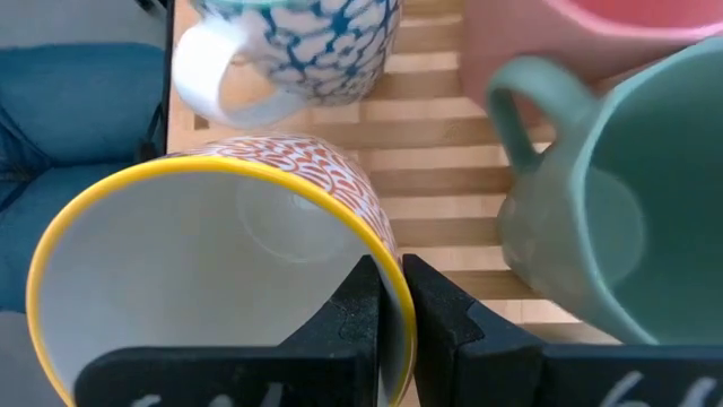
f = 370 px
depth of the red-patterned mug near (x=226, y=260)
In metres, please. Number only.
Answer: 0.143
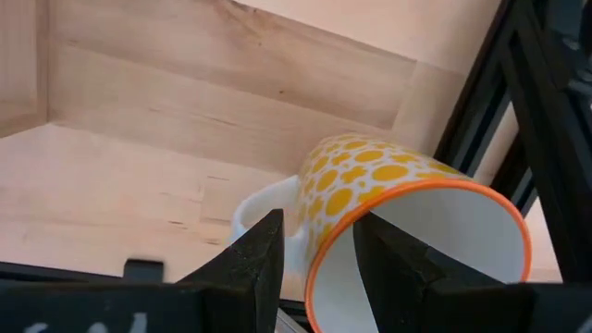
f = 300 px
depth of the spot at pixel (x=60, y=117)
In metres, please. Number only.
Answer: 0.172
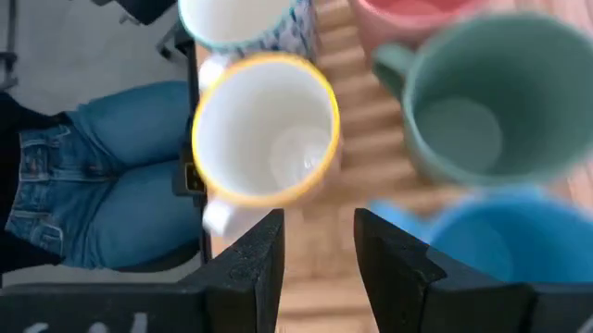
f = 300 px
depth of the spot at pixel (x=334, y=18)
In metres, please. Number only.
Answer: 0.272
